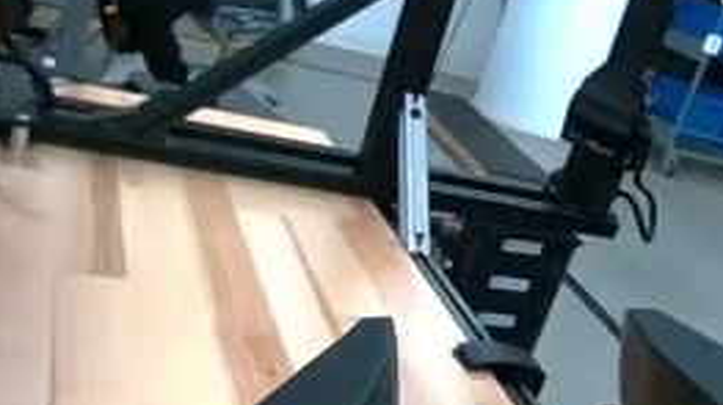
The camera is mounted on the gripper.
Looking at the surface at x=310, y=246 and the surface at x=649, y=362, what sits nearer the lens is the surface at x=649, y=362.
In camera coordinates, the surface at x=211, y=232 has a depth of 690 millimeters.
The distance of the surface at x=310, y=246 from the surface at x=649, y=362 is about 627 millimeters.
A string stretched from the surface at x=696, y=161 to the surface at x=409, y=4 would measure 5117 millimeters.
The surface at x=688, y=125 and the surface at x=315, y=17 are 4891 millimeters apart.
Seen from the camera, the surface at x=409, y=4 lies at a depth of 792 millimeters.
